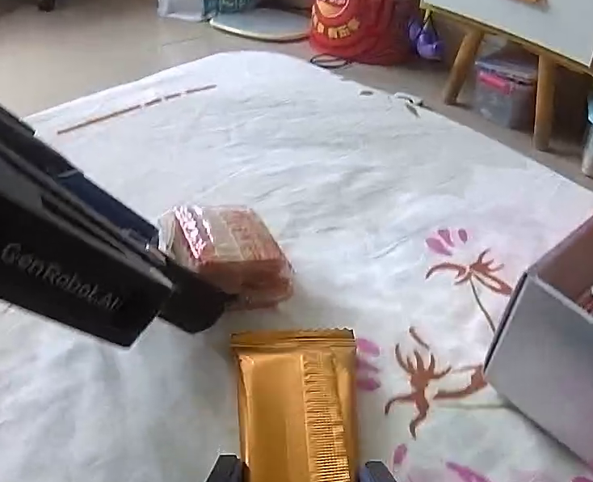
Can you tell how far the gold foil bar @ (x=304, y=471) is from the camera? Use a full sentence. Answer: The range from the camera to the gold foil bar @ (x=304, y=471) is 13cm.
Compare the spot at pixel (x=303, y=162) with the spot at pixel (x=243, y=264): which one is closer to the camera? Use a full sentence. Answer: Comparing the spot at pixel (x=303, y=162) with the spot at pixel (x=243, y=264), the nearer to the camera is the spot at pixel (x=243, y=264).
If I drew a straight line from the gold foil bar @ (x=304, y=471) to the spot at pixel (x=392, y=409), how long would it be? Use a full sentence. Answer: The estimated distance from the spot at pixel (x=392, y=409) to the gold foil bar @ (x=304, y=471) is 7cm.
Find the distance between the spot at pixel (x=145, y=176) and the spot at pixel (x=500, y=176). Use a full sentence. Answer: Between the spot at pixel (x=145, y=176) and the spot at pixel (x=500, y=176), the distance is 19cm.
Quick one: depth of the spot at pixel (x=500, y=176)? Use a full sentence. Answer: Judging by eye, the spot at pixel (x=500, y=176) is 33cm from the camera.
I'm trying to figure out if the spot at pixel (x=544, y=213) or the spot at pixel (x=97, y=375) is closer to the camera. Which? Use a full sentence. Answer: Between the spot at pixel (x=544, y=213) and the spot at pixel (x=97, y=375), the one more in the foreground is the spot at pixel (x=97, y=375).
